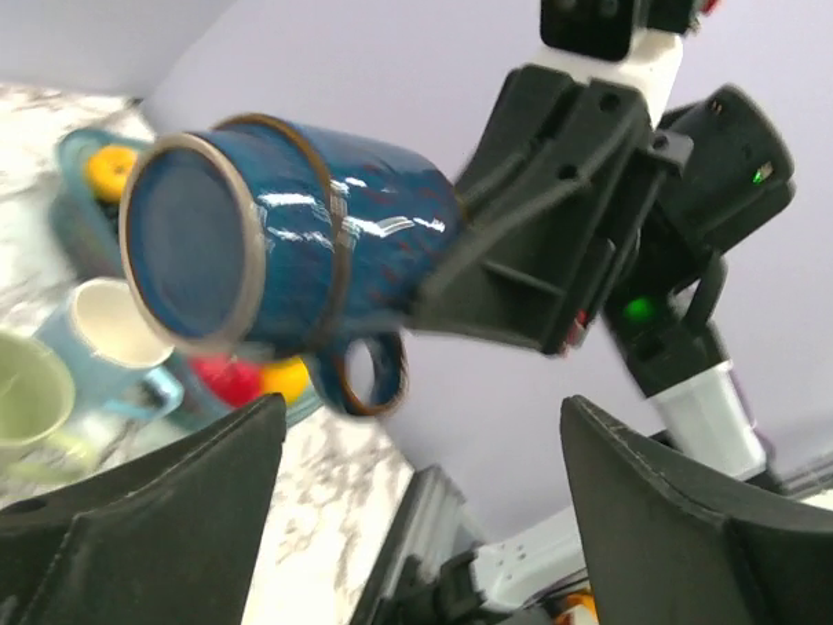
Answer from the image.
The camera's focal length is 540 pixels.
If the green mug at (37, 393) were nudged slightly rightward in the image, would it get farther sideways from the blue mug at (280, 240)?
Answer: no
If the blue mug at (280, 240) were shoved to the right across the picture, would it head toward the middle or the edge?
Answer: the middle
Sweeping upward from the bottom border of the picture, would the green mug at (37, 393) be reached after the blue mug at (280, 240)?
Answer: no
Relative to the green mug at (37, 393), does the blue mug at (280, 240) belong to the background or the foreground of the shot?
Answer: the foreground
